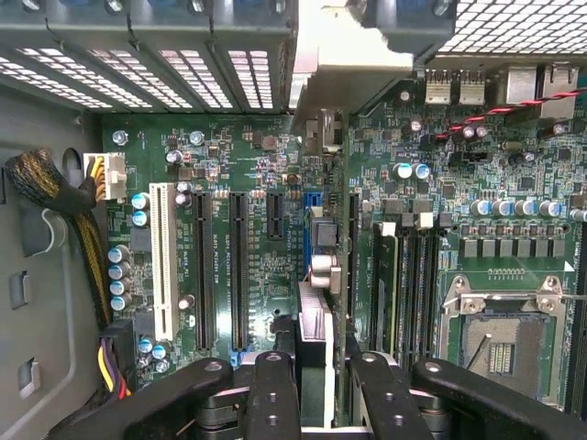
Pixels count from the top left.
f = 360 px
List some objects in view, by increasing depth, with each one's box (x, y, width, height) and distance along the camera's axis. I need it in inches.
1. black cable bundle: [5, 148, 107, 182]; 5.2 in
2. white power connector: [83, 153, 44, 47]; 7.1 in
3. white PCI slot: [150, 183, 29, 158]; 7.4 in
4. blue silver capacitor: [131, 192, 19, 18]; 7.6 in
5. blue silver capacitor: [132, 211, 17, 16]; 7.6 in
6. black expansion slot: [228, 192, 21, 158]; 7.7 in
7. black expansion slot: [266, 192, 18, 48]; 7.7 in
8. blue silver capacitor: [107, 245, 23, 18]; 7.7 in
9. black expansion slot: [347, 193, 13, 123]; 7.7 in
10. blue silver capacitor: [108, 261, 22, 19]; 7.8 in
11. blue silver capacitor: [109, 277, 21, 19]; 7.8 in
12. blue silver capacitor: [412, 163, 18, 17]; 7.8 in
13. blue silver capacitor: [471, 200, 21, 16]; 7.8 in
14. blue silver capacitor: [110, 293, 22, 19]; 7.8 in
15. blue silver capacitor: [138, 336, 18, 18]; 8.0 in
16. blue silver capacitor: [152, 341, 19, 18]; 8.0 in
17. green motherboard: [103, 101, 484, 307]; 8.0 in
18. black expansion slot: [193, 192, 23, 158]; 8.1 in
19. black expansion slot: [420, 230, 20, 128]; 8.3 in

